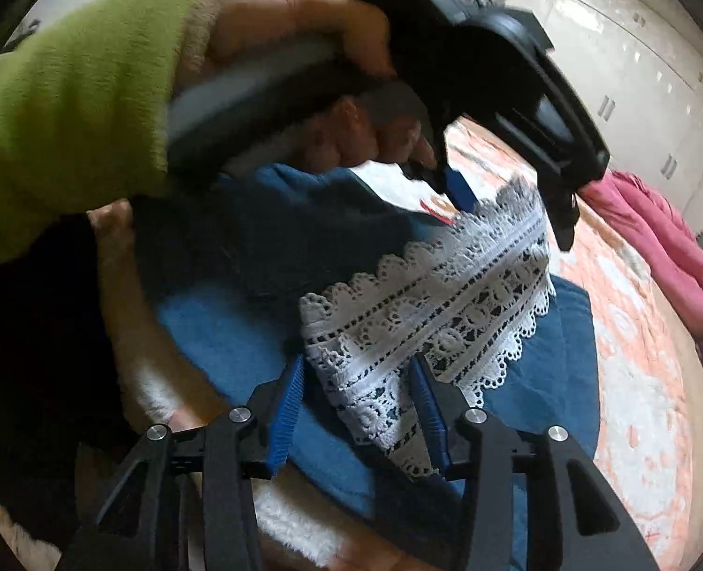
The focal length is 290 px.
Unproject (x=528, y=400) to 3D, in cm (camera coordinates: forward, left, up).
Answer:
(12.3, -9.4, -6.1)

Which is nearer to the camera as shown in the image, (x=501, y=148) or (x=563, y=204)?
(x=563, y=204)

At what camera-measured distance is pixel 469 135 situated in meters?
0.571

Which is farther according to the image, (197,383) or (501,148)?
(501,148)

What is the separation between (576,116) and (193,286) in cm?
19.5

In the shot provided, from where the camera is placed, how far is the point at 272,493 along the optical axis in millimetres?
94

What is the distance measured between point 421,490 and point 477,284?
9.7 centimetres

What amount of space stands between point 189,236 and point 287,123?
0.332ft

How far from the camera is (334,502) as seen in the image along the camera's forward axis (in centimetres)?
9.1

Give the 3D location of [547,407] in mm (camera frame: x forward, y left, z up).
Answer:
(121, -108, -67)

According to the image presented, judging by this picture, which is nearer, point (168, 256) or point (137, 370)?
point (137, 370)

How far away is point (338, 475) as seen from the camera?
93mm

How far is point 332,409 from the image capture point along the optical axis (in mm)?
109

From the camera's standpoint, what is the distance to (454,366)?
115 millimetres

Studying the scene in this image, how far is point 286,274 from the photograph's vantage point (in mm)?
148

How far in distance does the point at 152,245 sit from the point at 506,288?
0.205 metres

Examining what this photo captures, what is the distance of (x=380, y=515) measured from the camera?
8.5 centimetres
